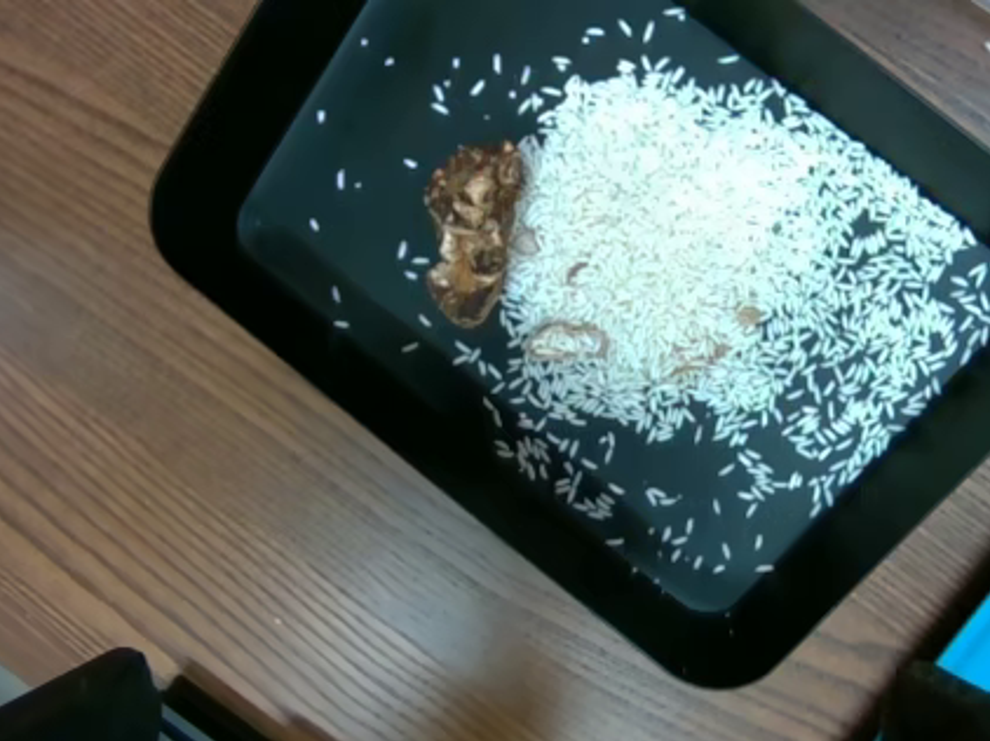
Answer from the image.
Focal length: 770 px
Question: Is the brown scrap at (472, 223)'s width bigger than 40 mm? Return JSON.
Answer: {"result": false}

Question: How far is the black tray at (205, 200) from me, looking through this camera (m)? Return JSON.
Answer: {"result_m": 0.279}

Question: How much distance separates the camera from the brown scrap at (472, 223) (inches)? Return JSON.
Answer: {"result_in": 10.1}

